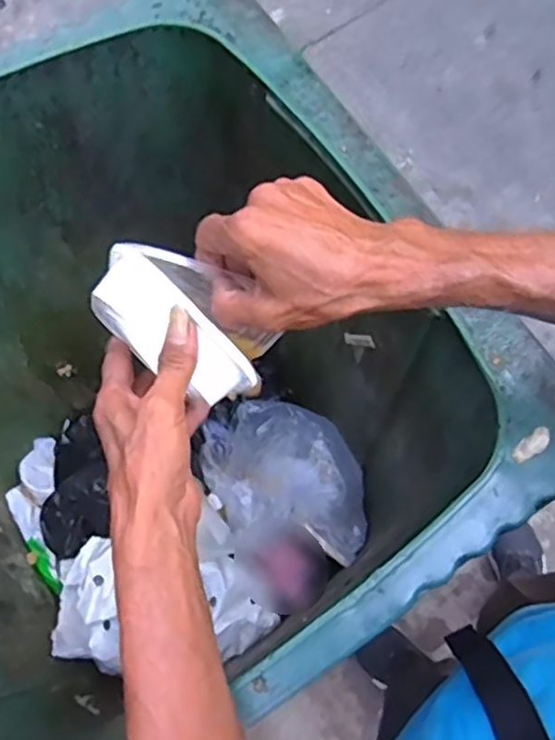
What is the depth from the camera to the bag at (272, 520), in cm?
101.1
